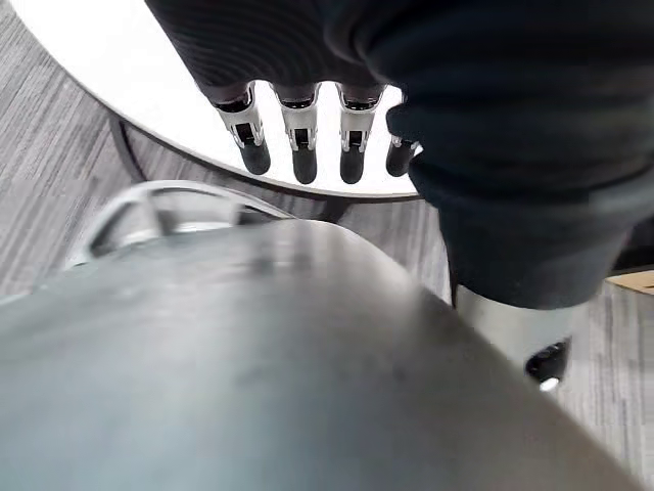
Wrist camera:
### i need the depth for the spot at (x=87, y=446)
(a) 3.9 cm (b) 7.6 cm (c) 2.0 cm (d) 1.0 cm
(b) 7.6 cm

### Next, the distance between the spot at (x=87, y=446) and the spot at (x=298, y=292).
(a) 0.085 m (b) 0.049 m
(a) 0.085 m

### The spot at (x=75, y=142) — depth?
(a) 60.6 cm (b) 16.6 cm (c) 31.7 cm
(a) 60.6 cm

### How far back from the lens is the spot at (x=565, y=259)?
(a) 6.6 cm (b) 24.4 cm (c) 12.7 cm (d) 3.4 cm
(a) 6.6 cm

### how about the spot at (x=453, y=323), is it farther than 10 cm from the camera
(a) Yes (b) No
(a) Yes

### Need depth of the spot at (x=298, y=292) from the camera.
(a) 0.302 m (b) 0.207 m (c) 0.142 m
(c) 0.142 m

